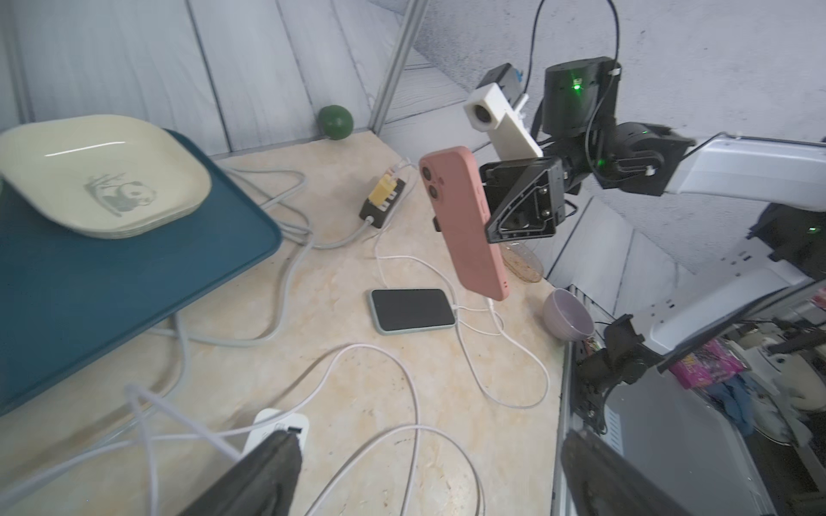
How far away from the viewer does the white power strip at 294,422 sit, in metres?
0.273 m

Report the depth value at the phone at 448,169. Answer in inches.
9.7 in

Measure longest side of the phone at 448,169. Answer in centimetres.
14.6 cm

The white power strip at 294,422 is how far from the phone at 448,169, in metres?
0.260 m

